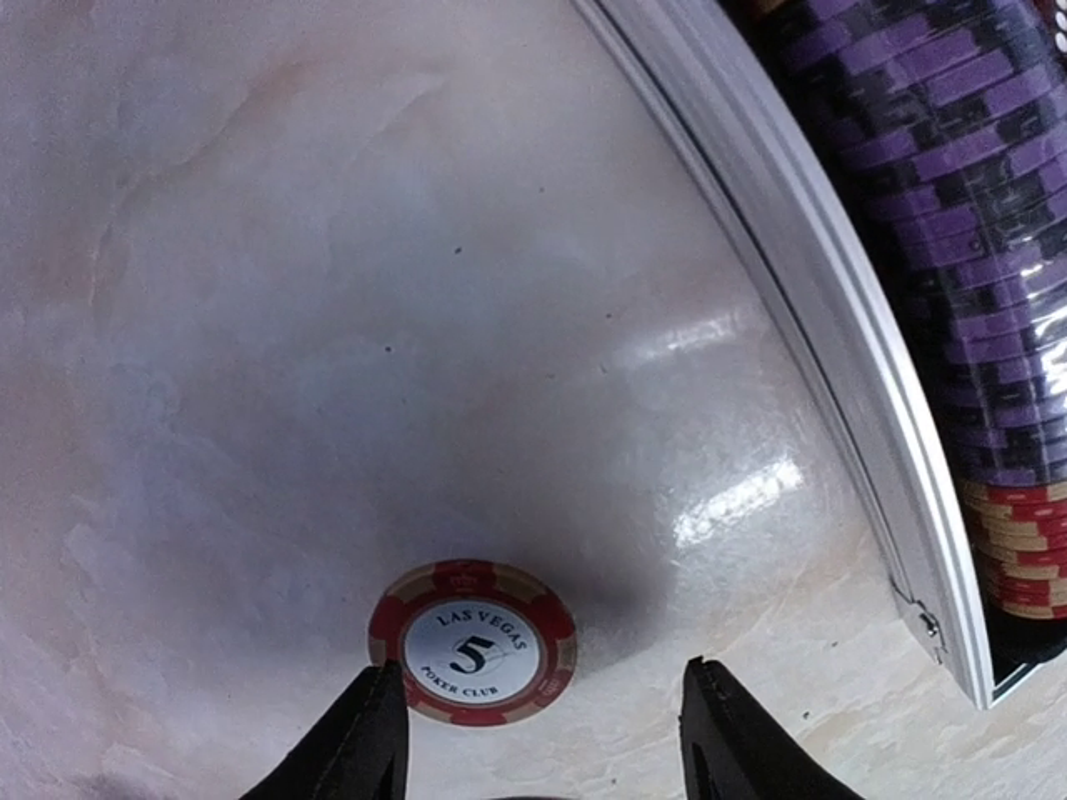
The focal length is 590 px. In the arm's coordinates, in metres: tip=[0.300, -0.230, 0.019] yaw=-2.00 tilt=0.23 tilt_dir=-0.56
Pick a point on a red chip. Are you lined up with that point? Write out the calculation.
Red chip: at (484, 640)
Where the gripper would land: (541, 664)
Offset right in the image ~ -0.011 m
Offset up in the image ~ 0.006 m
Image right, in the arm's axes = (cos(yaw), sin(yaw)) = (cos(-2.00), sin(-2.00)) = (-0.416, -0.909)
Image up, in the arm's axes = (-sin(yaw), cos(yaw)) = (0.909, -0.416)
Move = offset right * image right + offset up * image up = -0.011 * (-0.416, -0.909) + 0.006 * (0.909, -0.416) = (0.010, 0.008) m
Goal = tip + move = (0.300, -0.230) + (0.010, 0.008) = (0.310, -0.222) m
Length of the move = sqrt(0.010**2 + 0.008**2) = 0.013 m
Lined up (within 0.02 m)? 0.013 < 0.02, so yes
